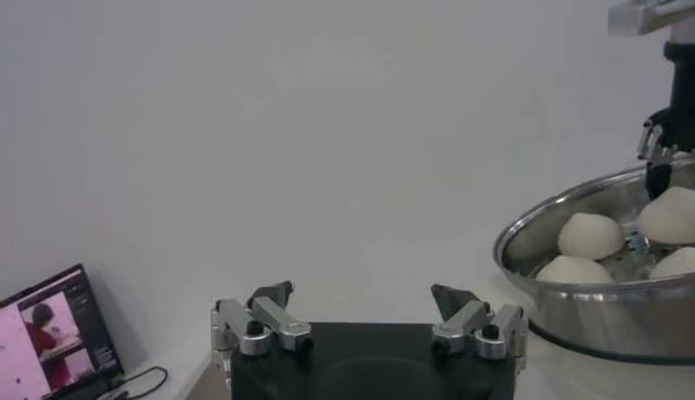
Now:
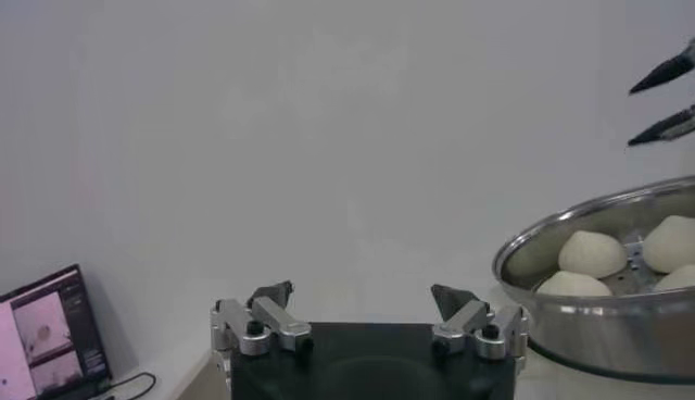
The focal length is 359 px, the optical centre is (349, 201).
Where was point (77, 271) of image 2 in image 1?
[81, 270]
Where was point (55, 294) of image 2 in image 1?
[61, 293]
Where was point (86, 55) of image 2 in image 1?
[71, 52]
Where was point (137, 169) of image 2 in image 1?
[133, 166]
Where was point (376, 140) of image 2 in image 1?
[372, 127]
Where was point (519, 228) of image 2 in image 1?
[517, 213]
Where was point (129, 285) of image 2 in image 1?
[134, 282]
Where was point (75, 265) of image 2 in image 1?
[78, 265]
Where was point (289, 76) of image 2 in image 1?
[281, 65]
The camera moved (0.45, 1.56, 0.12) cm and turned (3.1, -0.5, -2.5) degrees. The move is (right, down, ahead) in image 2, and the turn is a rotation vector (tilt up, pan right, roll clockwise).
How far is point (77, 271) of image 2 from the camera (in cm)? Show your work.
In image 1: (81, 270)
Lens distortion: small
Corrected for the turn = (81, 270) rotated by (-3.1, 0.5, 2.5) degrees = (80, 278)
Shift in y = 278 − 271 = 7 px, too small to triangulate
Estimated depth ≈ 74.4 cm
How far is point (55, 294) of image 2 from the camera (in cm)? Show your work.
In image 1: (61, 293)
Lens distortion: small
Corrected for the turn = (61, 293) rotated by (-3.1, 0.5, 2.5) degrees = (58, 300)
Shift in y = 300 − 294 = 6 px, too small to triangulate
Estimated depth ≈ 74.3 cm
